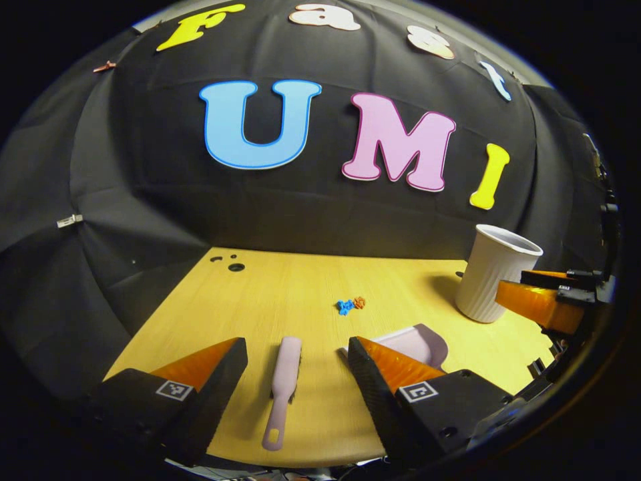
Query: Say the depth of point column 304, row 305. No need to be exact.
Result: ~0.48 meters
Query: Depth comparison between point column 469, row 241 and point column 396, row 385: which is farther?
Result: point column 469, row 241
Query: Point column 178, row 154 vs point column 448, row 290: is the first one farther from the camera? (Y/N)
Result: N
Query: Roughly how far is point column 178, row 154 from point column 304, row 305 in the actual scene? No need to be exact.
Result: ~0.56 meters
Query: Given 1.3 meters, is point column 294, row 264 nearer the camera than that? (Y/N)
Result: Y
Query: What's the length of the vector from point column 294, row 264 to point column 396, row 385? No need to be exact.
Result: ~0.59 meters
